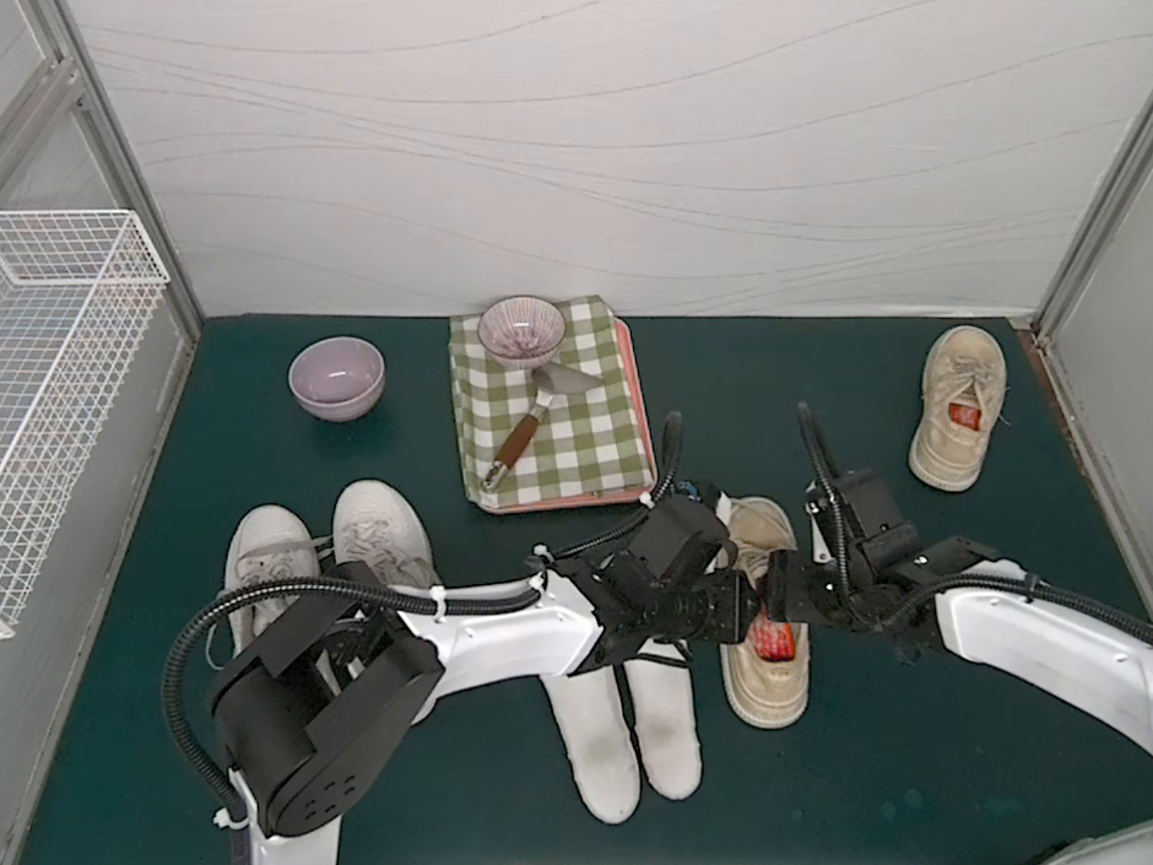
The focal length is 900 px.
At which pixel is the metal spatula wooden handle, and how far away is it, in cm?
(551, 378), 118.3 cm
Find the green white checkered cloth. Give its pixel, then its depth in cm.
(588, 443), 110.3 cm
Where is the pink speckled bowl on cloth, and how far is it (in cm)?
(515, 329), 119.2 cm
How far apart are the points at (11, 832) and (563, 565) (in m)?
0.64
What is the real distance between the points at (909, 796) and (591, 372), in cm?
61.0
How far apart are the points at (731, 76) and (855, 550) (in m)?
0.55
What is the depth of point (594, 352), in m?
1.20
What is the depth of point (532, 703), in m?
0.89
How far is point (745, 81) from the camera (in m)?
0.99
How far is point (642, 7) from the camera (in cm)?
93.1
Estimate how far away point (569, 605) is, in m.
0.65
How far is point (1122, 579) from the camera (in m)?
1.00
